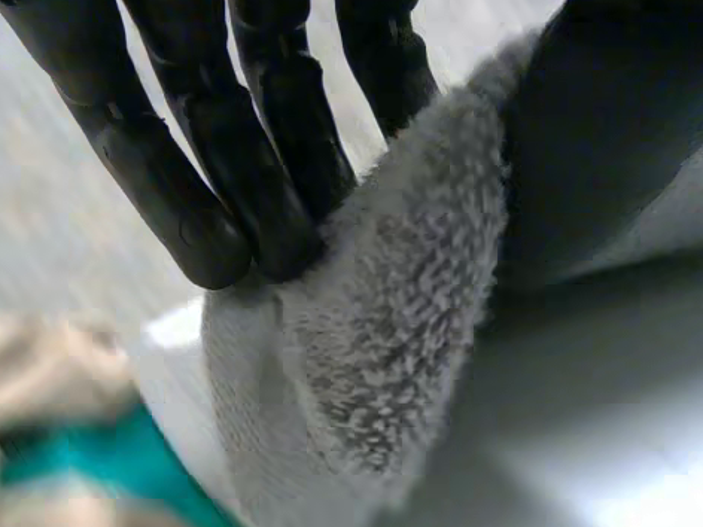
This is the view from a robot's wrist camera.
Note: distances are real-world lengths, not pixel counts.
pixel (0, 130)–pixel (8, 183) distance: 48 mm
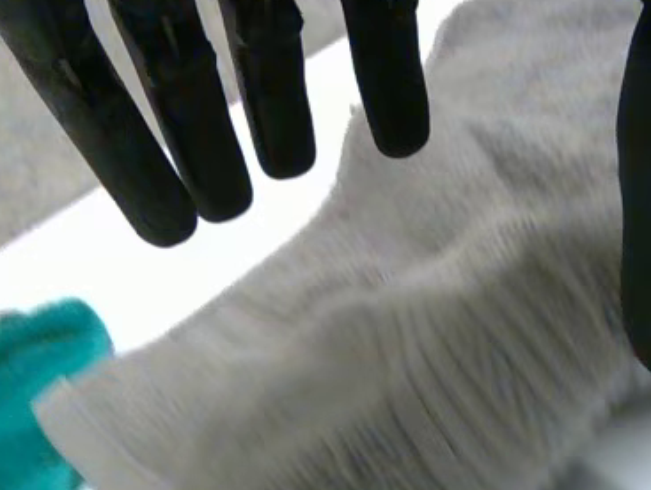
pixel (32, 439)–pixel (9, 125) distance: 411 mm
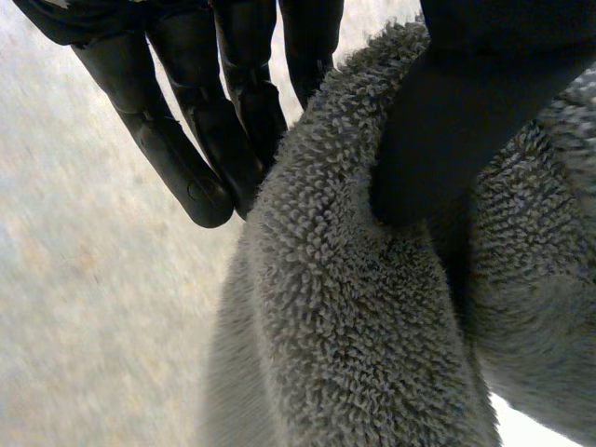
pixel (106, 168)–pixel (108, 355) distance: 271 mm
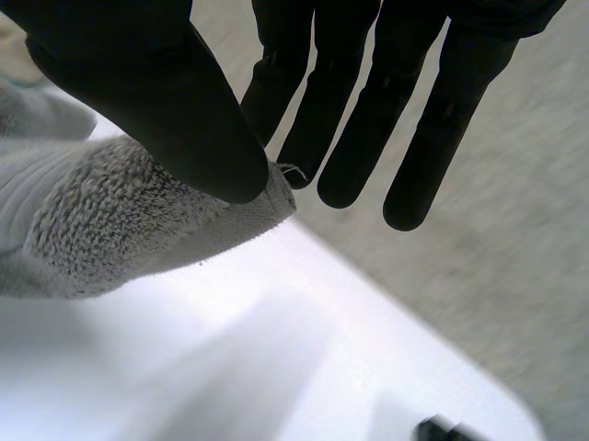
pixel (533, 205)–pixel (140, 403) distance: 554 mm
